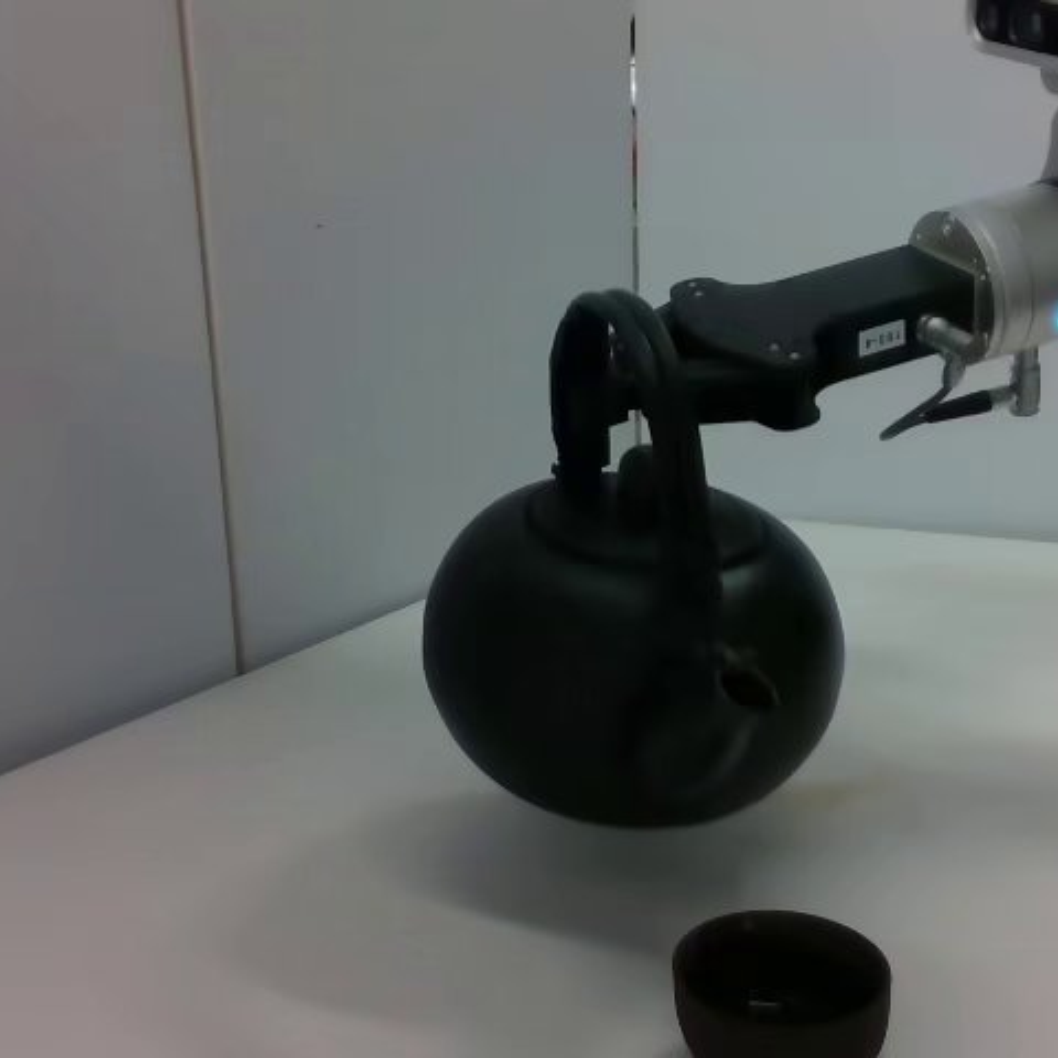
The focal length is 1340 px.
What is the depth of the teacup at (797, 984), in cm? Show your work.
Physical size ≈ 5.0 cm
Endpoints: (673, 984), (889, 984)
Size in the image = 889 − 673 = 216 px
Distance = focal length × physical size / size in the image = 1340 × 5.0 / 216 = 31.0 cm
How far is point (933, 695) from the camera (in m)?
0.577
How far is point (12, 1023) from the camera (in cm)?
36.3
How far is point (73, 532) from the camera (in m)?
0.552
